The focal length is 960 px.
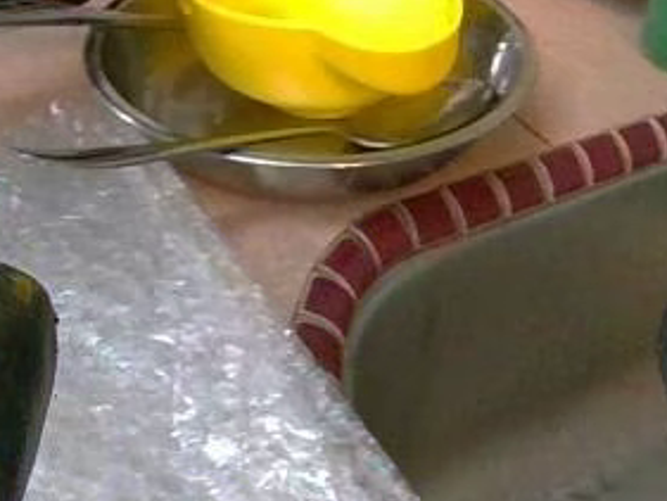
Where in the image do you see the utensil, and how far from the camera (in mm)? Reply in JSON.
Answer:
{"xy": [238, 143], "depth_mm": 314}

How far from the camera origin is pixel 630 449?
444mm

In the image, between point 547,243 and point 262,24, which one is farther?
point 547,243

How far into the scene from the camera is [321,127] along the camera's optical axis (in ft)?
1.111

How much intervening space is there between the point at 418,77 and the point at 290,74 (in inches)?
1.74

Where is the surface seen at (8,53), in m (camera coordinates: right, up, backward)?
(-0.139, 0.084, -0.398)

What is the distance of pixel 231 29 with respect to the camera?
324 mm

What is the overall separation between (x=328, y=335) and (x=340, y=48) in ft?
0.310

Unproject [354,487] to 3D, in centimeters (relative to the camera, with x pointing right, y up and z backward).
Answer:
(0.4, -5.4, -21.5)

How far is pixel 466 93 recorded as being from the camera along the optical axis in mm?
358

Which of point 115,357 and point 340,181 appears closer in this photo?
point 115,357

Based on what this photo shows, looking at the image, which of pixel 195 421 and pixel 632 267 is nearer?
pixel 195 421

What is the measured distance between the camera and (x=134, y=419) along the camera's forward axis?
0.755 feet

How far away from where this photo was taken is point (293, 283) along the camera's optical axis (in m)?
0.295

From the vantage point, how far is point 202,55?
35.5 centimetres

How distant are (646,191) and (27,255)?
234mm

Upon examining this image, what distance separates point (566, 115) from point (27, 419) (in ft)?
1.045

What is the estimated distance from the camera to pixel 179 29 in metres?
0.365
